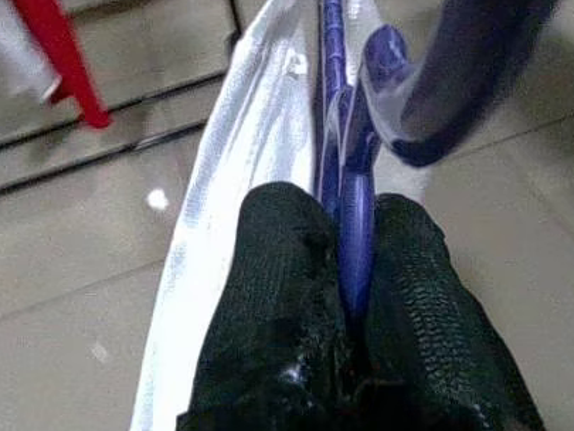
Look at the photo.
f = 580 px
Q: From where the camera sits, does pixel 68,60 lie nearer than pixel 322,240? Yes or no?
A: no
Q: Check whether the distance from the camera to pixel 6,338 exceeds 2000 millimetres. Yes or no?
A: no
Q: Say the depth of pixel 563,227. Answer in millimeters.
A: 870 millimetres
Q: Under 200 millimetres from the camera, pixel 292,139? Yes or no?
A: yes
